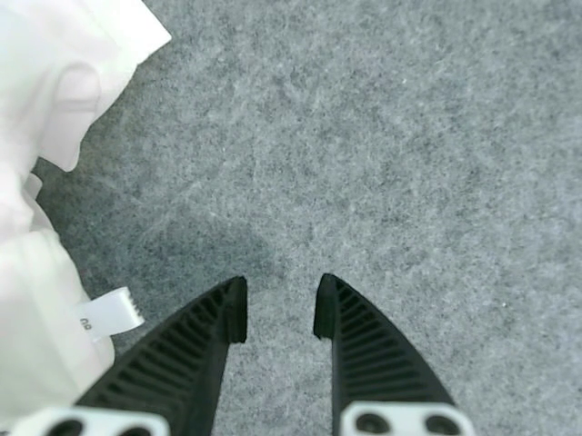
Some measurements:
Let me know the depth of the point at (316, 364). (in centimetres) Approx. 16.5 centimetres.
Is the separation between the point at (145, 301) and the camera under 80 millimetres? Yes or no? No.
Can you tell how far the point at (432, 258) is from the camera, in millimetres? Approx. 152 millimetres.
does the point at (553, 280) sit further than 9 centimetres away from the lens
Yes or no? Yes.
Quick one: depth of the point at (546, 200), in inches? Approx. 5.6 inches.
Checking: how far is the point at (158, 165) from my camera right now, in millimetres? Approx. 164 millimetres.
